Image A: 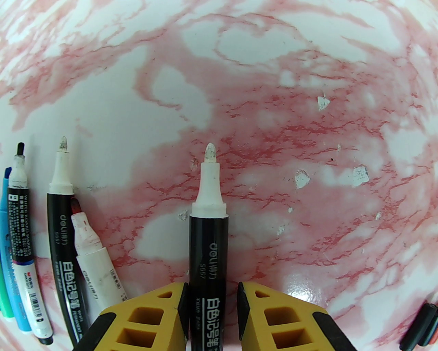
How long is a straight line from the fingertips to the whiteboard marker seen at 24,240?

10.0 cm

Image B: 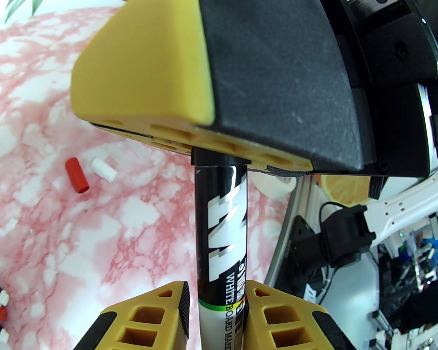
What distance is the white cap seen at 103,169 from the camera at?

23.7 cm

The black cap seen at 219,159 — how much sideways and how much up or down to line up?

0.6 cm right, 6.1 cm up

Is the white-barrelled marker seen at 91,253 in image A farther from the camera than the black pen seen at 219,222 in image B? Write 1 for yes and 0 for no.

1

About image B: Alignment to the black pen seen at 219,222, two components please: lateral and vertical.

0.6 cm right, 4.6 cm up

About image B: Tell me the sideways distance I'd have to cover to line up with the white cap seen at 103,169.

10.9 cm left

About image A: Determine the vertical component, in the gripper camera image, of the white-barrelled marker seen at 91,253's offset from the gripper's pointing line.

1.6 cm up

